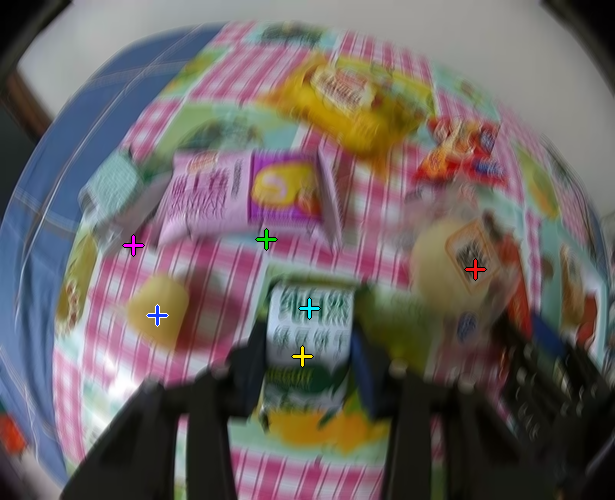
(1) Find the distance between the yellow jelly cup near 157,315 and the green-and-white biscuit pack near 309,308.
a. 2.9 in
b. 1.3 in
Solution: a
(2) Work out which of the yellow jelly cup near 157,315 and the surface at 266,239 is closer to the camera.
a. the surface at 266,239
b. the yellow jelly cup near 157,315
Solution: b
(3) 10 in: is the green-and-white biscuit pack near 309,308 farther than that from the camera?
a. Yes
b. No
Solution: b
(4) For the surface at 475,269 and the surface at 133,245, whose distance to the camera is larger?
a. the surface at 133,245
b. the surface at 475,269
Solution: a
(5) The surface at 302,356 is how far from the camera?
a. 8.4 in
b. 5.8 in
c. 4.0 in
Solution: c
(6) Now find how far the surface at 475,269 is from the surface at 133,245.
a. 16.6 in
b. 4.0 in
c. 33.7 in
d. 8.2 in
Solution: d
